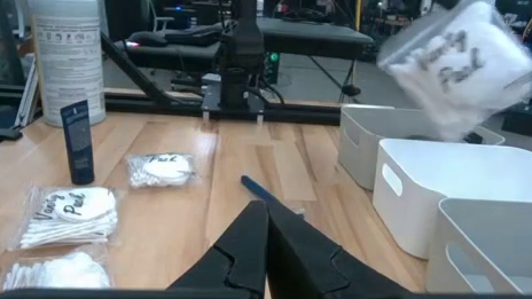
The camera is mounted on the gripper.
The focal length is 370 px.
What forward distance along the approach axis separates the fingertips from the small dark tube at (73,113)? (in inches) 12.8 in
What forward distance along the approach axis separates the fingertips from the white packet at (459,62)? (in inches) 8.9 in
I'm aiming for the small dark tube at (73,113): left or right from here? Left
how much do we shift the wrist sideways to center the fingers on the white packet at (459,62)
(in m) Right 0.180 m
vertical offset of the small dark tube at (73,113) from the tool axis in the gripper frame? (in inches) Down 2.2 in
